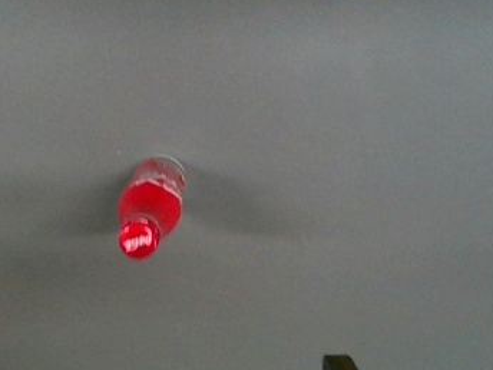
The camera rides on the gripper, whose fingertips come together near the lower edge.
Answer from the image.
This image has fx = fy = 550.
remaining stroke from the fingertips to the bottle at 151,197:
0.276 metres
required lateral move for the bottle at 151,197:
left
